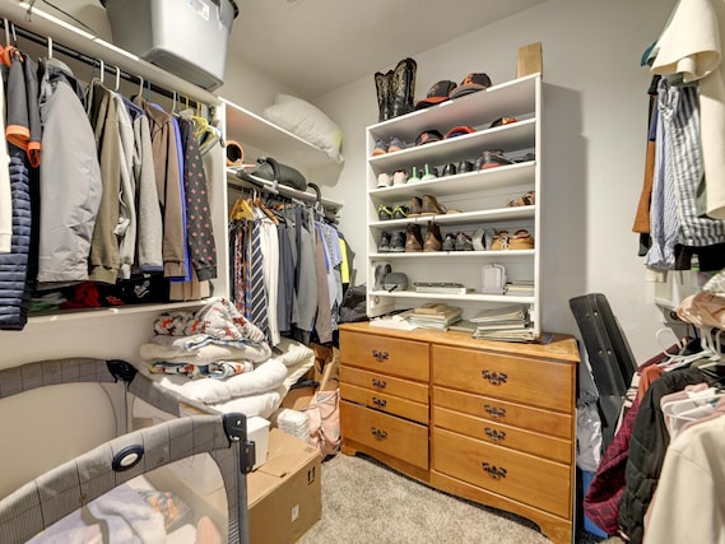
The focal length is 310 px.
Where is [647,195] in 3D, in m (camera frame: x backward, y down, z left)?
(-1.17, -0.28, -1.03)

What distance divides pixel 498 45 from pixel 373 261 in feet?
4.98

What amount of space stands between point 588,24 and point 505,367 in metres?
1.85

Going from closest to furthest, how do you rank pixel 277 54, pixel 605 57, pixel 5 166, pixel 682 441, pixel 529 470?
1. pixel 682 441
2. pixel 5 166
3. pixel 529 470
4. pixel 605 57
5. pixel 277 54

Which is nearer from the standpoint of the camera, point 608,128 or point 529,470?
point 529,470

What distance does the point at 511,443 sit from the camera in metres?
1.39

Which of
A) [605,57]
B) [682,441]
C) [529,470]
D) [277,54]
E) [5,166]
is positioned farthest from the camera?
[277,54]

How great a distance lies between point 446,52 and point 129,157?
6.66 feet

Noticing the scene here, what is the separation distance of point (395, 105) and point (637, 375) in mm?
1748

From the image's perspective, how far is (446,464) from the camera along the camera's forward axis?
1.54 metres

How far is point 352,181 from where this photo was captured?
8.05 feet

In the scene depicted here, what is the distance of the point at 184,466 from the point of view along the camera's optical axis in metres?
0.86

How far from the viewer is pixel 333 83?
2438mm

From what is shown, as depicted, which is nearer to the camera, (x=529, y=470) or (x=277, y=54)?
(x=529, y=470)

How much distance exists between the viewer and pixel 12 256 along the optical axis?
74 cm

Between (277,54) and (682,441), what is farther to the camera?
(277,54)

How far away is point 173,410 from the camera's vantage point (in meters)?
1.08

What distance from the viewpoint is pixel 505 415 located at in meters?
1.40

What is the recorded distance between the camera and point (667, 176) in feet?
2.80

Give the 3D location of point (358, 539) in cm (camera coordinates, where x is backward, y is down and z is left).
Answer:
(-130, 114, 2)

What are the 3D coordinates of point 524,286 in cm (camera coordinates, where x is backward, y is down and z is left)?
(-166, 7, -84)

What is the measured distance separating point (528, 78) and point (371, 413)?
188 centimetres

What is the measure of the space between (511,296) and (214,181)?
1.62 meters
